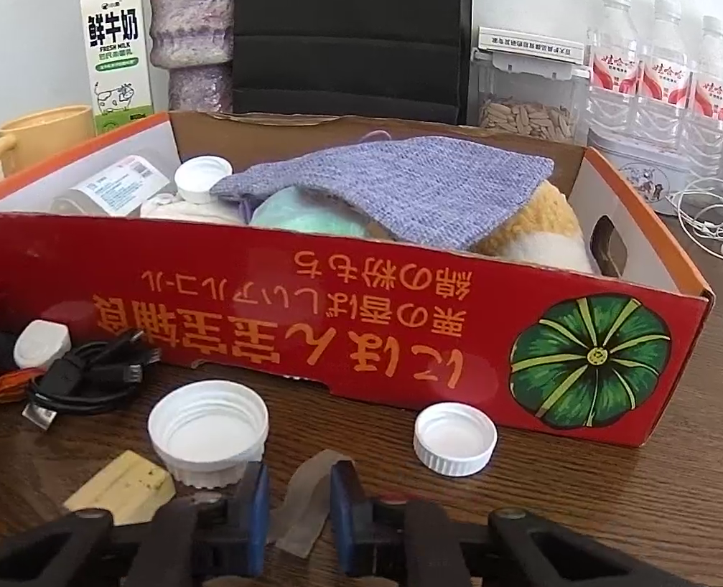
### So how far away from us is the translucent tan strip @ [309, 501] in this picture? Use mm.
around 158 mm

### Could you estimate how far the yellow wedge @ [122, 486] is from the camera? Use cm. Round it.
around 15 cm

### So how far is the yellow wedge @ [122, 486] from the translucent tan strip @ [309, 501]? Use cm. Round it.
around 6 cm

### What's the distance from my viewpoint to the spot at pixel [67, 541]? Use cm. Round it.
around 7 cm

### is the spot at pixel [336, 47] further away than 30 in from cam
no

